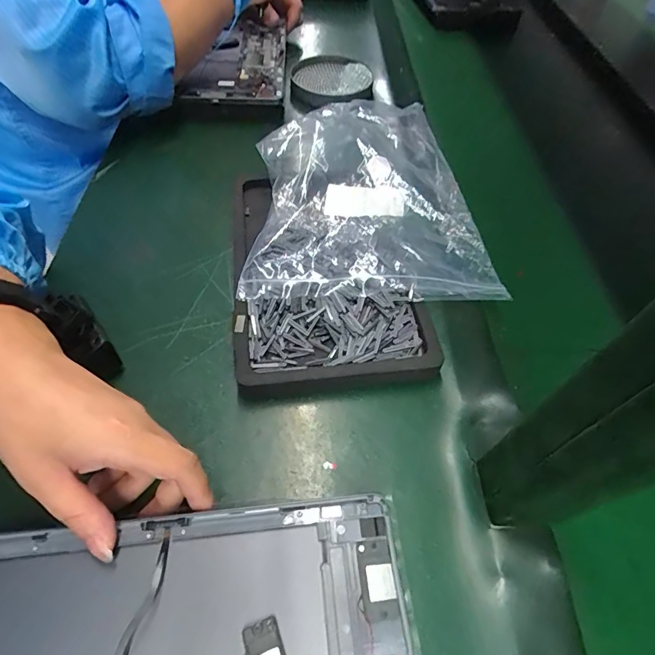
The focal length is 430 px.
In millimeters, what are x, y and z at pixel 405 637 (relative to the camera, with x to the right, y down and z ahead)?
(40, 158, 218)

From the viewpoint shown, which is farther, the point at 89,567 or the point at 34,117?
the point at 34,117

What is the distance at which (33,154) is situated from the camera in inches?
22.91

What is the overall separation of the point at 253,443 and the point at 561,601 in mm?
206

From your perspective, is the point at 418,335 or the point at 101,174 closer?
the point at 418,335

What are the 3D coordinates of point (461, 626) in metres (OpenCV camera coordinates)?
(0.076, 0.169, 0.241)

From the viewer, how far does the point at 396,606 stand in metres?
0.224

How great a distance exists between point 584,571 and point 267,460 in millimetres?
213

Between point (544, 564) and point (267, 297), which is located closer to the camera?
point (544, 564)

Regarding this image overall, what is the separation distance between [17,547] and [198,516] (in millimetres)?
98

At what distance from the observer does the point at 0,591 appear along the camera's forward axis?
22.7 centimetres

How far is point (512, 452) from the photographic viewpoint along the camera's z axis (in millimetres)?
237

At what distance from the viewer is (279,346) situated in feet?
1.072

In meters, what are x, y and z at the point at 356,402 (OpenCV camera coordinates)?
(0.022, 0.056, 0.320)

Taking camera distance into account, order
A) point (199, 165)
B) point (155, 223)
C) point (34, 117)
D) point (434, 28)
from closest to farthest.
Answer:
1. point (155, 223)
2. point (199, 165)
3. point (34, 117)
4. point (434, 28)

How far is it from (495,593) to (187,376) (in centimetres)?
24.9

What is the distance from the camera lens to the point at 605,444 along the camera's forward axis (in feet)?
0.547

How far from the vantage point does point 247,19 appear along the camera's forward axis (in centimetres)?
61.4

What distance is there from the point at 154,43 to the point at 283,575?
1.620ft

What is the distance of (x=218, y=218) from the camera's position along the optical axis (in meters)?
0.423

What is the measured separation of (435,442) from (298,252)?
0.636ft

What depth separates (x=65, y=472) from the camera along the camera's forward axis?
22.5cm

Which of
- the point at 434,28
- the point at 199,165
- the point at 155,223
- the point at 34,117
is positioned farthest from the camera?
the point at 434,28
